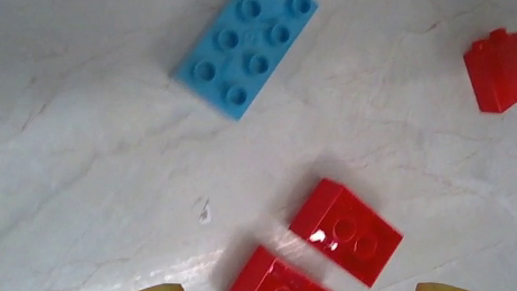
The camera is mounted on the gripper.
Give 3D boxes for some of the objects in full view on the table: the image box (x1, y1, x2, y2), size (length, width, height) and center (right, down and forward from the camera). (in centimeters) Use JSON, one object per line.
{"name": "red toy brick", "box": [290, 179, 403, 287], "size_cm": [5.0, 3.0, 2.3], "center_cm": [4.2, 4.2, 21.8]}

